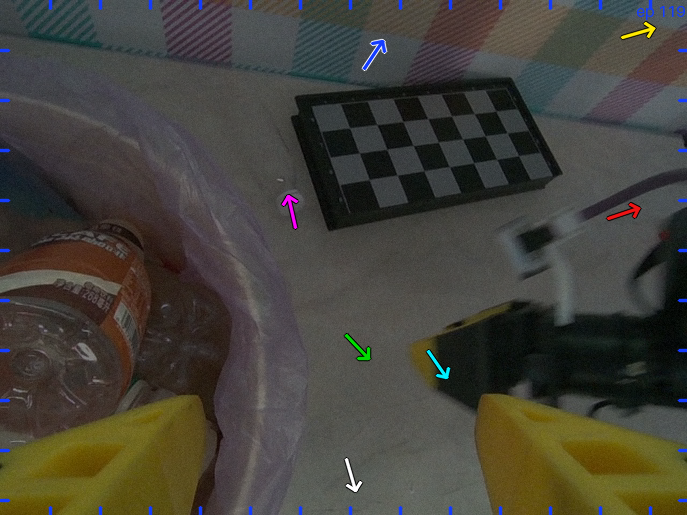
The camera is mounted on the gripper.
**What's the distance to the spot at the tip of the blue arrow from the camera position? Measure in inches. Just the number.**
23.2

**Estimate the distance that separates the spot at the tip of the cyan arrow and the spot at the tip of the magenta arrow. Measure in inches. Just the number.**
11.7

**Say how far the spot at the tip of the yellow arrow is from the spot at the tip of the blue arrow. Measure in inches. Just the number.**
15.0

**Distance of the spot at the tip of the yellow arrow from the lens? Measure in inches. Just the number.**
23.2

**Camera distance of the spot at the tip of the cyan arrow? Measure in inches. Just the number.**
10.7

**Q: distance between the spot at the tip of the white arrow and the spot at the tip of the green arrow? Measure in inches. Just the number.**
5.3

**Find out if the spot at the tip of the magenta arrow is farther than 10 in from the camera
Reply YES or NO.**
YES.

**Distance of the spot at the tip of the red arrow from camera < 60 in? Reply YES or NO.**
YES.

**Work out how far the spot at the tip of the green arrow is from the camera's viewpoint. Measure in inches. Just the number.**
19.0

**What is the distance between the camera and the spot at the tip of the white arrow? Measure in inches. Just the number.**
16.9

